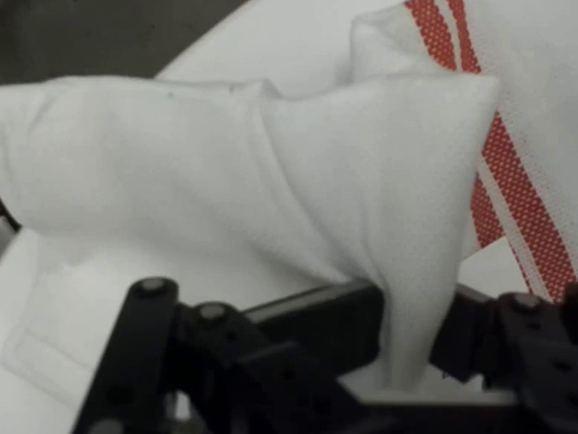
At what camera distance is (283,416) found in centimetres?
8.2

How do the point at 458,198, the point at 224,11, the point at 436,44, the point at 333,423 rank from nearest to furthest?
the point at 333,423 → the point at 458,198 → the point at 436,44 → the point at 224,11

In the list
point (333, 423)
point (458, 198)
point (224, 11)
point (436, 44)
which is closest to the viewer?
point (333, 423)

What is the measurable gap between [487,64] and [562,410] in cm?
14.9

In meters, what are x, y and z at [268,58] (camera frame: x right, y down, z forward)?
(-0.009, -0.065, 0.223)

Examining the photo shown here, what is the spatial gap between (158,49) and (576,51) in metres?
0.919

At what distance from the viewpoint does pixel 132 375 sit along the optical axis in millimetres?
96

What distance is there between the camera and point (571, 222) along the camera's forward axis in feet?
0.664

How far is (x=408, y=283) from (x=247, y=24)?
13.6 cm

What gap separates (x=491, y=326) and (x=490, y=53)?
4.57 inches

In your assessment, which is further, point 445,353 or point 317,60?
point 317,60

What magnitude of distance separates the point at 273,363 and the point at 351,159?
0.067 metres

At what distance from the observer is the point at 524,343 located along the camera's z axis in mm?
104

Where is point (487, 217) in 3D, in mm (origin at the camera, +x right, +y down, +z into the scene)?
(75, 0, 209)

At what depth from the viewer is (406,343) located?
145mm

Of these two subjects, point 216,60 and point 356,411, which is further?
point 216,60

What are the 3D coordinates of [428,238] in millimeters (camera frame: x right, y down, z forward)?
(35, 5, 137)

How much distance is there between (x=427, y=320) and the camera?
0.141 metres

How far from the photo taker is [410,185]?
5.38 inches

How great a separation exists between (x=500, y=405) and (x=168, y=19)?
1.023 metres

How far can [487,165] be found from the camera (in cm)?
20.7

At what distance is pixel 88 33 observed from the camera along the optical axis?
104.0 centimetres

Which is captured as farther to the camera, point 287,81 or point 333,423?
point 287,81
